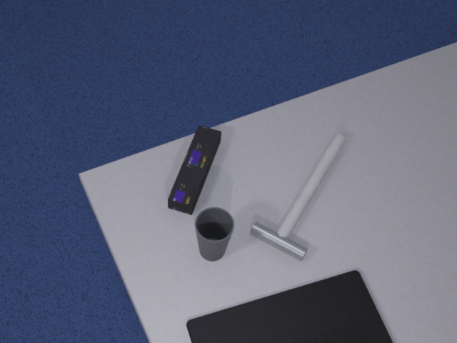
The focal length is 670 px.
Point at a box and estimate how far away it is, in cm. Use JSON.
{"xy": [194, 170], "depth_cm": 131.2}
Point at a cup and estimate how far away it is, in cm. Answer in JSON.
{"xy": [214, 230], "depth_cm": 125.0}
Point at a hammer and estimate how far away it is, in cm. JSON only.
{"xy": [299, 206], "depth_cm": 129.6}
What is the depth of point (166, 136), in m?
2.522
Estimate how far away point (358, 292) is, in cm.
122.1
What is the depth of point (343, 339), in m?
1.170
